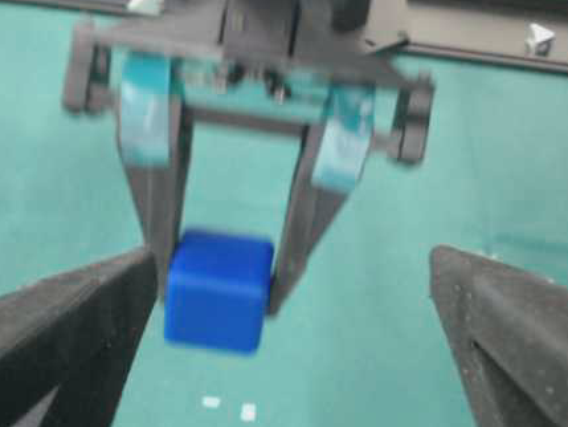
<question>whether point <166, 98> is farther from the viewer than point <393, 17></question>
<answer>No.</answer>
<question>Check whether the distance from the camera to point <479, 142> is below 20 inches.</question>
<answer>No.</answer>
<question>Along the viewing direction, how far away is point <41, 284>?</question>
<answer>5.0 inches or so.</answer>
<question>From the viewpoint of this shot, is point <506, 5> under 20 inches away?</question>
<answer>No.</answer>
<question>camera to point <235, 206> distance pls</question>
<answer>The depth is 22.7 inches.</answer>
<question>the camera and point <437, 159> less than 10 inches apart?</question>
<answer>No.</answer>
